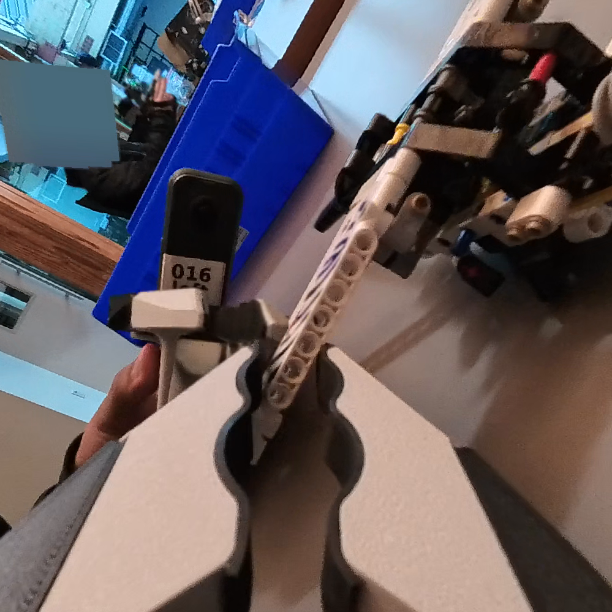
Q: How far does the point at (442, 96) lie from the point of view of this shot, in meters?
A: 0.153 m, roughly.
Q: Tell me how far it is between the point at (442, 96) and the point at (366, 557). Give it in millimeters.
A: About 131 mm apart.
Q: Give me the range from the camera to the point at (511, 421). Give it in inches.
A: It's roughly 5.9 in from the lens.
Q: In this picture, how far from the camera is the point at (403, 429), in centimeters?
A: I'd estimate 9.6 cm.
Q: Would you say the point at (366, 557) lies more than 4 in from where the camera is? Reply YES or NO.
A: NO
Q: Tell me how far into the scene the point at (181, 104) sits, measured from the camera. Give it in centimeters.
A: The camera is 240.8 cm from the point at (181, 104).
